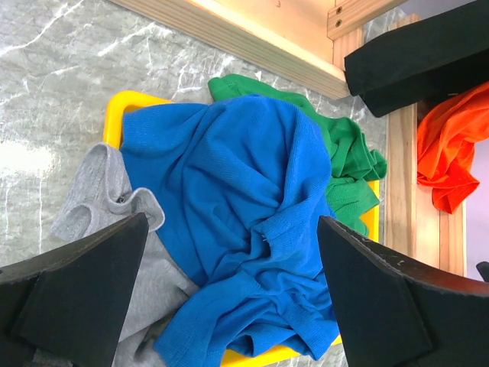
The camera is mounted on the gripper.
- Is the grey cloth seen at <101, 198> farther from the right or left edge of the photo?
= right
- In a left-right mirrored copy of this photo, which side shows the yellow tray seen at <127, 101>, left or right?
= right
